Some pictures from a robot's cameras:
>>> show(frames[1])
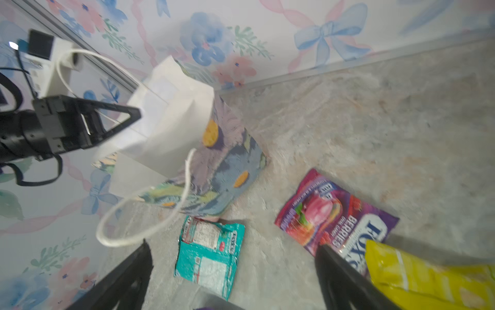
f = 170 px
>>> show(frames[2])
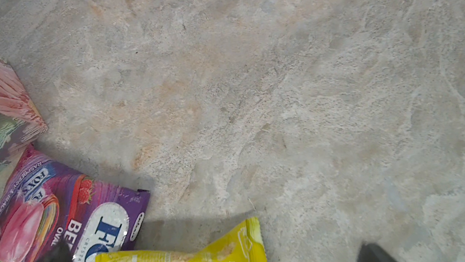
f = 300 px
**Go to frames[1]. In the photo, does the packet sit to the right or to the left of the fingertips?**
Right

